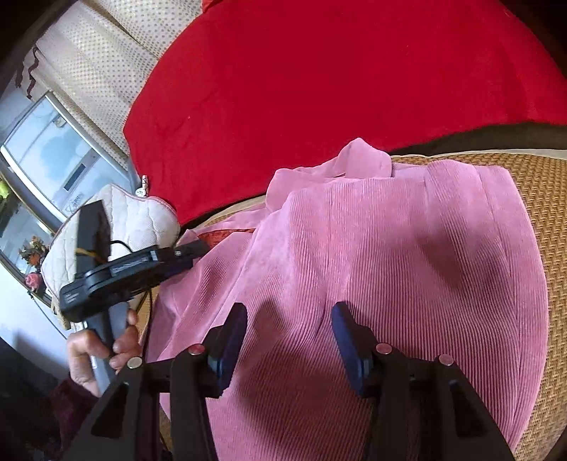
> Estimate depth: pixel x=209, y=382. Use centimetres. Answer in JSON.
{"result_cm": 6.3}
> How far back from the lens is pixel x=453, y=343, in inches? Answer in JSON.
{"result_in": 2.8}
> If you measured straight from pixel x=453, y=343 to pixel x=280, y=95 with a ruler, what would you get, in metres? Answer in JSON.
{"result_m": 0.362}
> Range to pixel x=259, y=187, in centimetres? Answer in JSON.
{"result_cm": 36.7}
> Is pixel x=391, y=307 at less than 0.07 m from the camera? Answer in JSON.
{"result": false}
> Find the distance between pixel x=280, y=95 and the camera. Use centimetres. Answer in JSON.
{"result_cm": 28.0}
